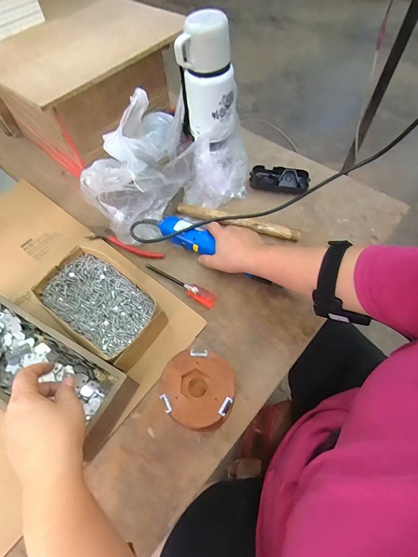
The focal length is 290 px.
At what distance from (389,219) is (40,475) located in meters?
0.60

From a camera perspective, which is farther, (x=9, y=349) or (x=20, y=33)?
(x=20, y=33)

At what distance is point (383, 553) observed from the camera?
15.6 centimetres

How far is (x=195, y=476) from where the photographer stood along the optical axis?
34.9 cm

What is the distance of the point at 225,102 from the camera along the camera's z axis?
0.44 meters

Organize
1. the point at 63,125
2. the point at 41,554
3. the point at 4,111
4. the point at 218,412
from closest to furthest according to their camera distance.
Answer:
1. the point at 41,554
2. the point at 218,412
3. the point at 63,125
4. the point at 4,111

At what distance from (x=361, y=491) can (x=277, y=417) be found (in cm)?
38.1

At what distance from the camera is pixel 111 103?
500 millimetres

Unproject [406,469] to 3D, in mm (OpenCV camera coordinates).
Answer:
(119, 115, 175)

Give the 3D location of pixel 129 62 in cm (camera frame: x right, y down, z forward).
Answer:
(-12.0, -32.8, 44.3)

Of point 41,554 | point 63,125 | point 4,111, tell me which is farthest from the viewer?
point 4,111

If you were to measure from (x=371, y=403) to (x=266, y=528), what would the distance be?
23.2cm

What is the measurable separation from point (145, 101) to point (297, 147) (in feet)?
4.49

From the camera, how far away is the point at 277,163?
24.38 inches

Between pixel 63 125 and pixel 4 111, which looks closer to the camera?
pixel 63 125

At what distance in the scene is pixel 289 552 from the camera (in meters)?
0.20

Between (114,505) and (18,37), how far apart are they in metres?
0.72

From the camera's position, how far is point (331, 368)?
1.756 feet

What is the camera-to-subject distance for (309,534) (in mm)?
197

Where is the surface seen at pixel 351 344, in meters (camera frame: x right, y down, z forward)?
(0.254, 0.118, 0.520)

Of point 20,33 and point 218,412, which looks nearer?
point 218,412

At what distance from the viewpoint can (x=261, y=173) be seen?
0.57m

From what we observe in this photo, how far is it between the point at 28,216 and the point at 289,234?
48.2cm
